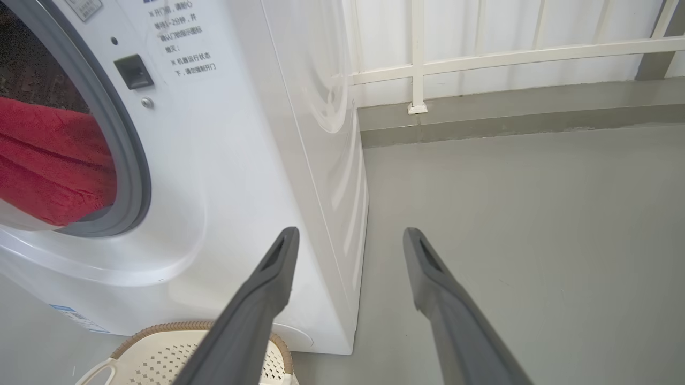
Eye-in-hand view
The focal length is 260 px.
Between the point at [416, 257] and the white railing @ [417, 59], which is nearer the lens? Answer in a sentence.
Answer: Looking at the white railing @ [417, 59] and the point at [416, 257], the camera sits closer to the point at [416, 257].
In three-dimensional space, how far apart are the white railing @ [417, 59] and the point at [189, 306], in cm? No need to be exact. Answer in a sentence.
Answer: The white railing @ [417, 59] and the point at [189, 306] are 97 centimetres apart.
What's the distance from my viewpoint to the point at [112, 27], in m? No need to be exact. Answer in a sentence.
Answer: In this image, the depth of the point at [112, 27] is roughly 0.17 metres.
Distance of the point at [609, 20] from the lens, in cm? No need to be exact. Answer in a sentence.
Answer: The point at [609, 20] is at a depth of 80 centimetres.
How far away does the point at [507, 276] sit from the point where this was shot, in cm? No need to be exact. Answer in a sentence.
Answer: From the lens, the point at [507, 276] is about 51 centimetres away.
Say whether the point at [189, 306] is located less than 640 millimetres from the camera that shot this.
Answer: Yes.
